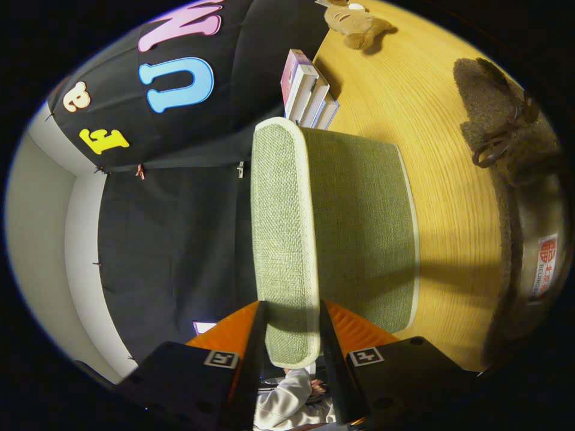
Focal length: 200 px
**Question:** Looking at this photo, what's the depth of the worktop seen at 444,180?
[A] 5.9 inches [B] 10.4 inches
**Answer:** A

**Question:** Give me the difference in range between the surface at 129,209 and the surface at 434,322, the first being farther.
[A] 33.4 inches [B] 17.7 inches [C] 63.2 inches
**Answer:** A

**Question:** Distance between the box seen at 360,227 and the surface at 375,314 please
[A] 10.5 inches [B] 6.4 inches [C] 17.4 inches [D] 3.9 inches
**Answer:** D

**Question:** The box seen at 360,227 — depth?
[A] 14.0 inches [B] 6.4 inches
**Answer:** B

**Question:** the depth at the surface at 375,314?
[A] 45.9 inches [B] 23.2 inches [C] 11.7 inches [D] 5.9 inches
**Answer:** D

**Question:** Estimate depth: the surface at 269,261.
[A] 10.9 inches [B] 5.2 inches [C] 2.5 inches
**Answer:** B

